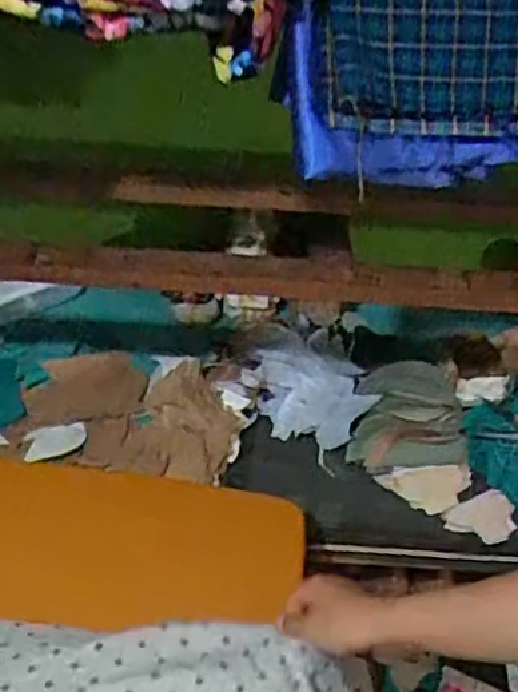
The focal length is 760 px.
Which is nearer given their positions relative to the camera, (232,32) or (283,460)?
(232,32)

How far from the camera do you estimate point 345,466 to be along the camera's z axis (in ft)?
2.886

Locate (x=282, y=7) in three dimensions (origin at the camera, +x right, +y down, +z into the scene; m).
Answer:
(0.018, -0.209, 0.537)

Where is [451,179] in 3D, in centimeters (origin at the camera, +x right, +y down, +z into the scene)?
(15.1, -12.5, 61.4)

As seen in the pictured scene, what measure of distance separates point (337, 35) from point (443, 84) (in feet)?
0.261

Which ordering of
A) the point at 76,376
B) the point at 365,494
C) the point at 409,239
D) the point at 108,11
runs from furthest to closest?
the point at 409,239 > the point at 76,376 > the point at 365,494 > the point at 108,11

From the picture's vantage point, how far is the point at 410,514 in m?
0.823

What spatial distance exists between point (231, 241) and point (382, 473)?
39.0 cm

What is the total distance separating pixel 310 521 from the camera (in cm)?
81.3

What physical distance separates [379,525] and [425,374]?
7.80 inches

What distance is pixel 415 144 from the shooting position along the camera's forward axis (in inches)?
23.11

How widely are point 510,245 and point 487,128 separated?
0.560 m

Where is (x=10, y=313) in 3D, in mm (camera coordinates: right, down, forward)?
(-326, -35, 1085)

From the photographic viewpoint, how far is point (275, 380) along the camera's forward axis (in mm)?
937

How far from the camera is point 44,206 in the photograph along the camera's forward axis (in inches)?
43.38

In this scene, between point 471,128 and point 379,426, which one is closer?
point 471,128

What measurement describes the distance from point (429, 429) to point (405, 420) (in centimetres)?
3.0

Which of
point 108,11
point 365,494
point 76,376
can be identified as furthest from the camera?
point 76,376

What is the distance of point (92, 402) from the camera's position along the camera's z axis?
0.970 m

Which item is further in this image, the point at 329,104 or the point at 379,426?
the point at 379,426

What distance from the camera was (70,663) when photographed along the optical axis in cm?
57.5

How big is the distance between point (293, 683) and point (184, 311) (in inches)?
23.58

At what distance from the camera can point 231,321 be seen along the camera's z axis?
1.086m
